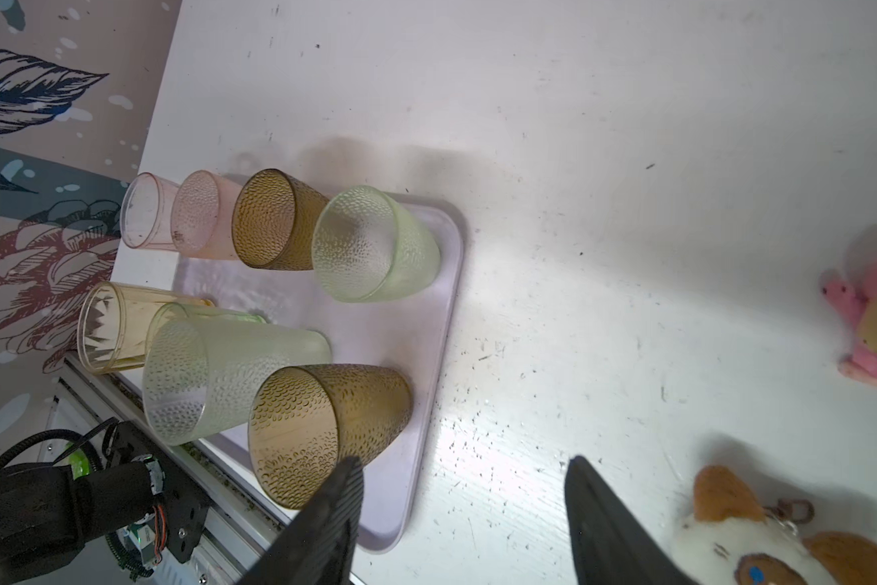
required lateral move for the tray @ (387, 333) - left
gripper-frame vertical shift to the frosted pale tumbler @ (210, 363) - 54 millimetres down
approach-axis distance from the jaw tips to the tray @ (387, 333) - 185 millimetres
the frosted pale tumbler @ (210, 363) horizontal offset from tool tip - 160 millimetres to the left
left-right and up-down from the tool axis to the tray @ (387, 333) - 65 millimetres to the left, 87 millimetres down
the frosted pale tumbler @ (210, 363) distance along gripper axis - 109 millimetres
